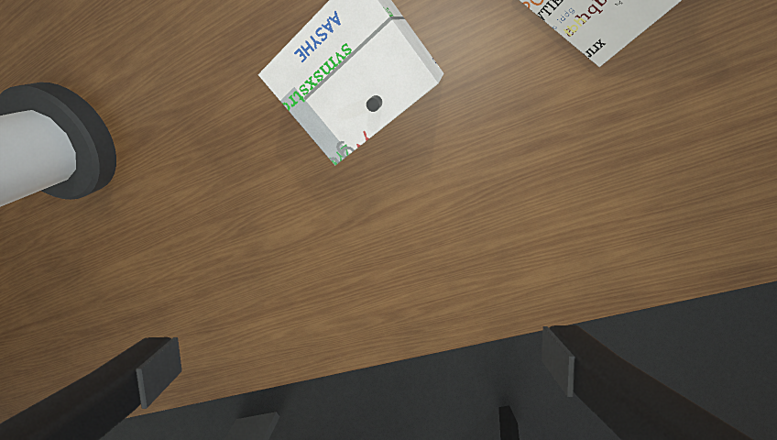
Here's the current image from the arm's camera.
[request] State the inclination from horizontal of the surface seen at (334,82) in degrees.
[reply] approx. 0°
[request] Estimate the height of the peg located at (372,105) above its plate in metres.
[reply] approx. 0.009 meters
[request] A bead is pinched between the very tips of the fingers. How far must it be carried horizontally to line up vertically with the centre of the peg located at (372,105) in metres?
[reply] approx. 0.048 meters
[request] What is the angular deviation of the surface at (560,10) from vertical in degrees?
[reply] approx. 58°
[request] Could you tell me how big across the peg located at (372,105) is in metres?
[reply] approx. 0.007 meters
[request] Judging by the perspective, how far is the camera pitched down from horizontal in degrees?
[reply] approx. 61°
